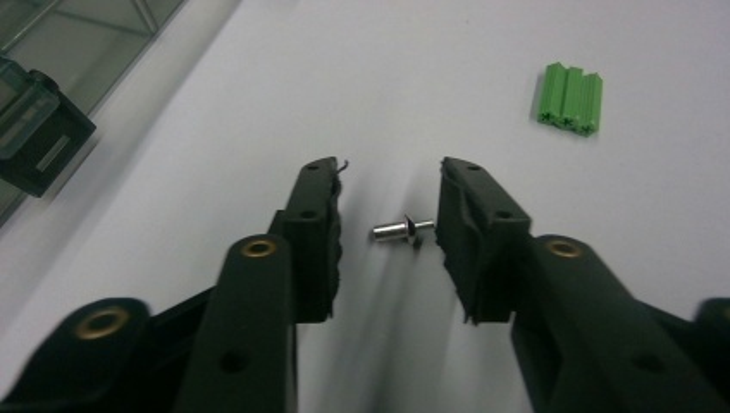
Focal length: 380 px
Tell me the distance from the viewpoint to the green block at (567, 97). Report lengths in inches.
About 5.0 inches

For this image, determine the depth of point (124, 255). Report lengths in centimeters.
About 10.5 centimeters

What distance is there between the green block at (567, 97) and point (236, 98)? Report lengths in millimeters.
About 114 millimeters

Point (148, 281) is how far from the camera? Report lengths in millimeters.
About 102 millimeters

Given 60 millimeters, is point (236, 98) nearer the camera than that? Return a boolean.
False

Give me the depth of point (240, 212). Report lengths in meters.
About 0.112 meters

